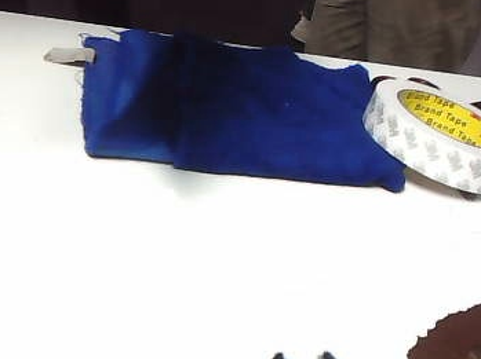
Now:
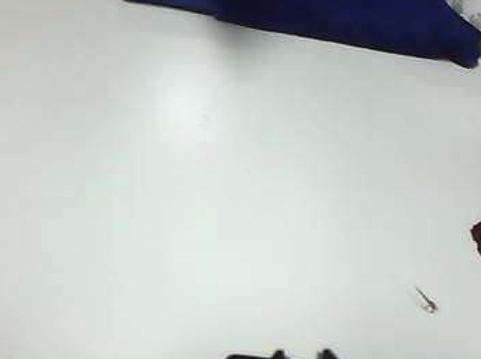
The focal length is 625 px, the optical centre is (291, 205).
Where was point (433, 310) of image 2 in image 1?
out of view
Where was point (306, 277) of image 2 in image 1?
out of view
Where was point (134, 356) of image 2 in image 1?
out of view
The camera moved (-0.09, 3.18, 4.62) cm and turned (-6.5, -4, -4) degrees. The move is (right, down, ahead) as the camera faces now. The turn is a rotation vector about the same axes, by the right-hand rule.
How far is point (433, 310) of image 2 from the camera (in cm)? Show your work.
Match in image 1: out of view, so can't triangulate
Depth by eye ~ 22.1 cm
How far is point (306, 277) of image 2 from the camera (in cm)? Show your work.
Match in image 1: out of view, so can't triangulate
Depth by eye ~ 22.2 cm
